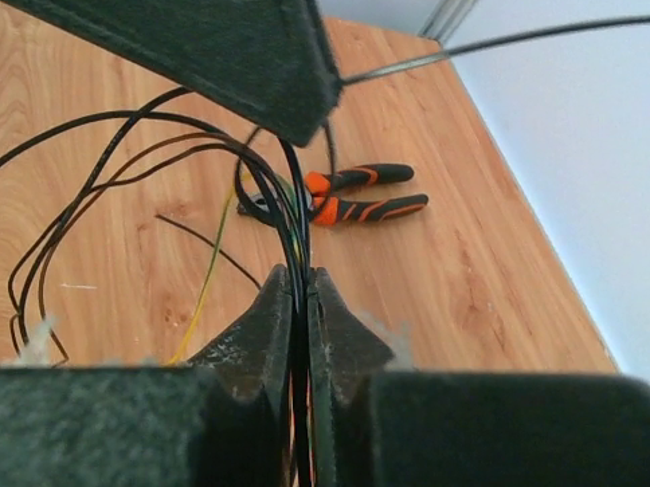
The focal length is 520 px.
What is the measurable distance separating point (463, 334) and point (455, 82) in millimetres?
397

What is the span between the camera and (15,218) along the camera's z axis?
350 mm

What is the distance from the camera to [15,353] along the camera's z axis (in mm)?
308

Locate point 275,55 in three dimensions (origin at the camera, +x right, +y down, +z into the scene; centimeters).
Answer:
(-1.0, -3.9, 10.5)

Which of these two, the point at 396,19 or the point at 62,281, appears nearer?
the point at 62,281

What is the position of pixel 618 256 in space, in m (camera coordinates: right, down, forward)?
(0.307, 0.013, 0.556)

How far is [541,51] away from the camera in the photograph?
2.090ft

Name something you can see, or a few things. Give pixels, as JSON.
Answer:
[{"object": "wires", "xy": [104, 160]}]

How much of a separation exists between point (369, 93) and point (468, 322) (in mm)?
294

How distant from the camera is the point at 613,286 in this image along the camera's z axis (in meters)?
0.56

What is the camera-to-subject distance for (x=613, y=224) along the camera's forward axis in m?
0.56

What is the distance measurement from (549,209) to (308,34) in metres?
0.59

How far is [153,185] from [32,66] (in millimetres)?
152

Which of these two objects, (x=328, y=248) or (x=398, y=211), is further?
(x=398, y=211)

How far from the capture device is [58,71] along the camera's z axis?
433 millimetres

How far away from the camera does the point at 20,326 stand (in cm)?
31.3

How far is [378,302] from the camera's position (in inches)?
17.71

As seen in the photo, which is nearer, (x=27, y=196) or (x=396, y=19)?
(x=27, y=196)
